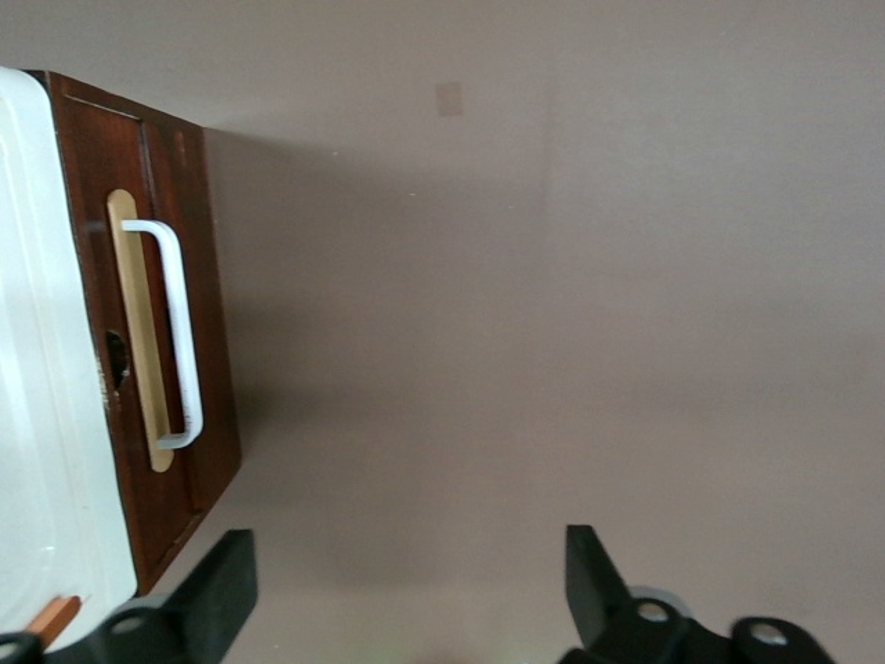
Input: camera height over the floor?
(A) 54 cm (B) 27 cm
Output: (A) 54 cm
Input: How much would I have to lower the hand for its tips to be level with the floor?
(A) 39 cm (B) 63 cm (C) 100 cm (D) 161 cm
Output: (A) 39 cm
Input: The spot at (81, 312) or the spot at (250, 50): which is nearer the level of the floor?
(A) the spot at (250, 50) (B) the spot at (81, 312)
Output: (A) the spot at (250, 50)
